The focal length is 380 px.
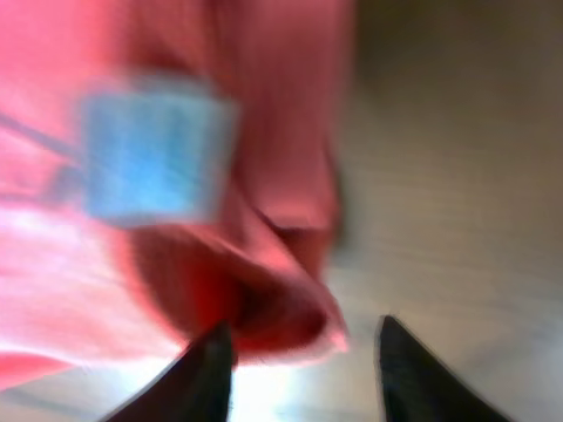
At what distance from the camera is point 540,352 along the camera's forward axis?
7.82 inches

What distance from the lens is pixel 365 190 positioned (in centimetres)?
16.4

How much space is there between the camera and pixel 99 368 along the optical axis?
18.8 centimetres

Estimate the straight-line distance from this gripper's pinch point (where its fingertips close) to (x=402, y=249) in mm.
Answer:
96

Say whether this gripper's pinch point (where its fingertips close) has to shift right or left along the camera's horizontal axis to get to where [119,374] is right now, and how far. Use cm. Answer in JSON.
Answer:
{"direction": "left", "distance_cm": 8.4}

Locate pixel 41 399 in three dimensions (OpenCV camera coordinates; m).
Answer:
(-0.118, 0.093, 0.193)

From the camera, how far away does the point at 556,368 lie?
20.3 centimetres

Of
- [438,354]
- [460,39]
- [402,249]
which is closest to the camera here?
[460,39]

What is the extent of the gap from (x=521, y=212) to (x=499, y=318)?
0.190 feet

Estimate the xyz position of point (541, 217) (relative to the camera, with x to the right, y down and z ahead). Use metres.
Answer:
(0.123, 0.003, 0.172)

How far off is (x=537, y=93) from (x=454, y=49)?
0.04 m

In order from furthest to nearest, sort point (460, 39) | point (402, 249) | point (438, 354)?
1. point (438, 354)
2. point (402, 249)
3. point (460, 39)

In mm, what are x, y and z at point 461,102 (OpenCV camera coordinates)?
(75, -45, 154)

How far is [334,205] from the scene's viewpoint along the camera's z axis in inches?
6.54

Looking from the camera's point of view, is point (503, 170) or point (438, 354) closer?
point (503, 170)

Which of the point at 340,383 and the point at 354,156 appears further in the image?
the point at 340,383

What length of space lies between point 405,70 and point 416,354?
115 millimetres

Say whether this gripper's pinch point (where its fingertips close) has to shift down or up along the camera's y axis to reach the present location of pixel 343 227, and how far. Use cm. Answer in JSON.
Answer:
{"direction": "up", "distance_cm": 2.7}

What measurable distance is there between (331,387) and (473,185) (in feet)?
0.41

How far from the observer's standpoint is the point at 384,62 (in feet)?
0.48

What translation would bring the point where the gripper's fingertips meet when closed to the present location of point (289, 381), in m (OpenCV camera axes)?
(-0.001, 0.054, 0.102)

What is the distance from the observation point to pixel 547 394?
209 mm

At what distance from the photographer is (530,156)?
162mm

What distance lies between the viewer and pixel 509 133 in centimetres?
15.9

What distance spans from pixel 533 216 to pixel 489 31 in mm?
87

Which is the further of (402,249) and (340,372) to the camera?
(340,372)

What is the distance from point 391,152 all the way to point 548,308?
0.12 meters
